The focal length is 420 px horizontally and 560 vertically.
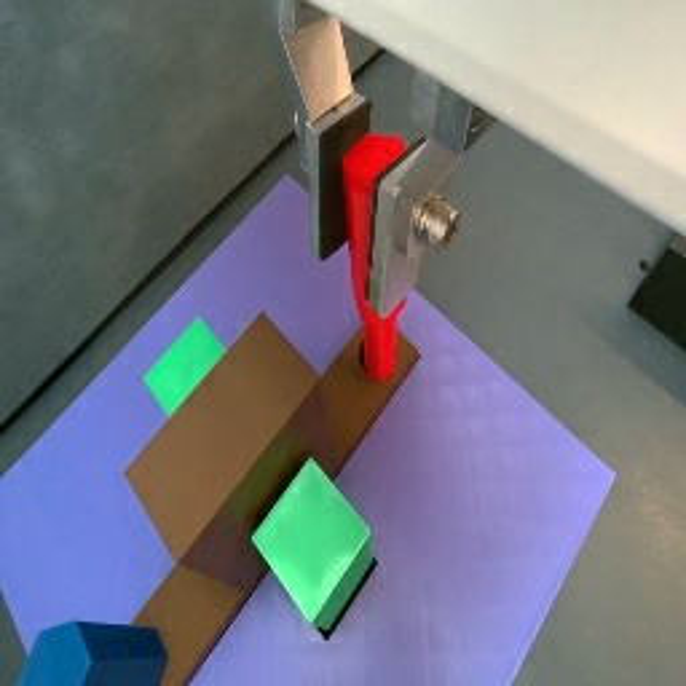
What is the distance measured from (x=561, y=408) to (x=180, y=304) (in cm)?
24.1

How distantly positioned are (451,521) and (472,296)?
0.144 metres

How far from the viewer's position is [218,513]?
0.415 ft

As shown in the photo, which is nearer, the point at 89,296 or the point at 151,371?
the point at 151,371

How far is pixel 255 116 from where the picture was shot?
35.2 centimetres

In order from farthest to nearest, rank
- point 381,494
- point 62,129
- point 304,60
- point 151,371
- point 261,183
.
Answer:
point 261,183 > point 62,129 > point 381,494 > point 151,371 > point 304,60

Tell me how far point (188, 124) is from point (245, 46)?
0.069m

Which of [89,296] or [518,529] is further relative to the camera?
[89,296]

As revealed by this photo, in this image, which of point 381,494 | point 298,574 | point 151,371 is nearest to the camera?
point 298,574

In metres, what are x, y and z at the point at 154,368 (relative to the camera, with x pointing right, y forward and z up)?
(-0.075, 0.174, -0.007)

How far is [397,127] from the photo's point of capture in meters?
0.369

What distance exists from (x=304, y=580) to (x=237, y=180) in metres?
0.275

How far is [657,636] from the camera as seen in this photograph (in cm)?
21.5

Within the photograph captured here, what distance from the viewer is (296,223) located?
26.7 centimetres

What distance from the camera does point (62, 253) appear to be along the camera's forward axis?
0.297m

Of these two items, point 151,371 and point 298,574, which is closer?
point 298,574

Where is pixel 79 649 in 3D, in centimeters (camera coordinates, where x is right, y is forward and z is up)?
(-7.9, 12.8, -7.0)

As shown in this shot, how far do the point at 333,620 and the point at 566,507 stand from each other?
0.113m

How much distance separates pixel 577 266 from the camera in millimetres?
300

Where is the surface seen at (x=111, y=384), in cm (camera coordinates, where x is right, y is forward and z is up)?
(-12.7, 23.6, -1.6)

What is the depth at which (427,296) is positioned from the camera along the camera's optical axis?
0.303 meters

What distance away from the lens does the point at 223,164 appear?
34.3 cm

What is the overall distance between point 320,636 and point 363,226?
0.434 ft
